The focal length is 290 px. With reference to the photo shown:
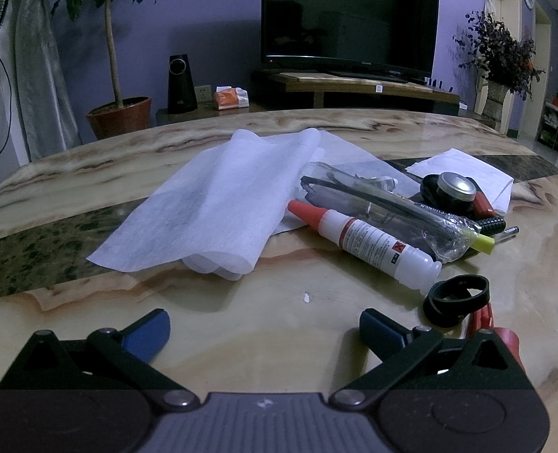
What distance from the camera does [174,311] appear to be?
0.524 feet

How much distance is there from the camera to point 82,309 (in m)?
0.154

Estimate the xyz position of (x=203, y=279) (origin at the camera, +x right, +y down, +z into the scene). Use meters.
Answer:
(-0.049, 0.034, 0.183)

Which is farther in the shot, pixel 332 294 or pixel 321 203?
pixel 321 203

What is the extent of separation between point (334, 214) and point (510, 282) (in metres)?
0.163

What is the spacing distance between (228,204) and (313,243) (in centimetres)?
6.9

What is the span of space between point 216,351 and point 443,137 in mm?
572

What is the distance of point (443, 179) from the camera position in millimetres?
232

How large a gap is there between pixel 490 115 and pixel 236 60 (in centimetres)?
200.2

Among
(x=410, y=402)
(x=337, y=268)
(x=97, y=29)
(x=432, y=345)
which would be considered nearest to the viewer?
(x=410, y=402)

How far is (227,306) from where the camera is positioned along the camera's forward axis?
0.544 feet

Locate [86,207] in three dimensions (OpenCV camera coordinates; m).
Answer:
(-0.202, -0.023, 0.259)

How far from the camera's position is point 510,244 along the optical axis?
223 mm

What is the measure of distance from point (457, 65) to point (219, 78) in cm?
189.2

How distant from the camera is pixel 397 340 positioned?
10.3 cm

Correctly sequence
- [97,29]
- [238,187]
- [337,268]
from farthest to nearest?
[97,29] → [238,187] → [337,268]

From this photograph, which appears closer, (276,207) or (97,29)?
(276,207)

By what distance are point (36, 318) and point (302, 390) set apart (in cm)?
18.1

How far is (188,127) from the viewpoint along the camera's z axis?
18.46 inches

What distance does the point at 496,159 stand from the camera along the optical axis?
0.446m

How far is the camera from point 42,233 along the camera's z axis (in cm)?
22.0

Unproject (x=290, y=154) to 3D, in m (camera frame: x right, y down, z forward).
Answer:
(0.011, -0.066, 0.261)

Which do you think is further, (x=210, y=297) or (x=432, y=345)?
(x=210, y=297)
